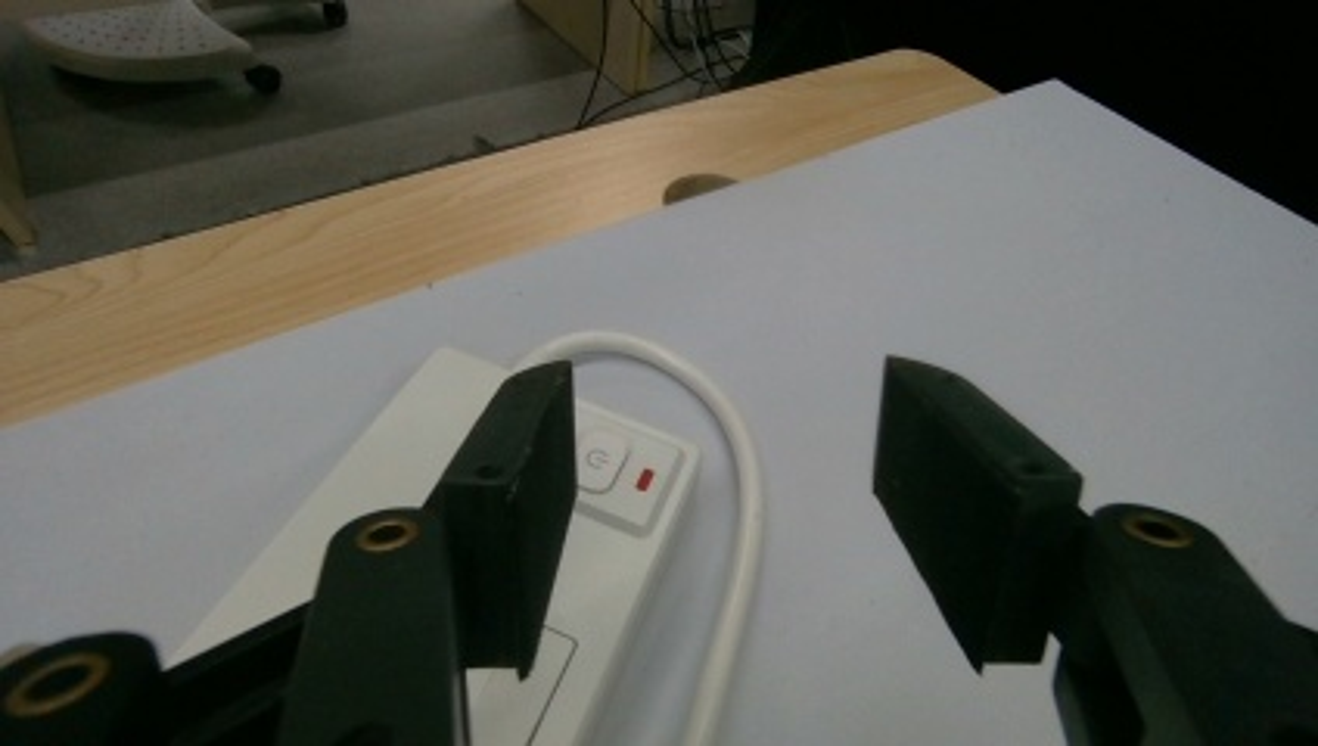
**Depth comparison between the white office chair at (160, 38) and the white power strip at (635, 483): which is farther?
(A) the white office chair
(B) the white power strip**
(A)

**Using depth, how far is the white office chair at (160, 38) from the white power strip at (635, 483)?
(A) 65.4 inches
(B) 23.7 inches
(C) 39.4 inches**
(A)

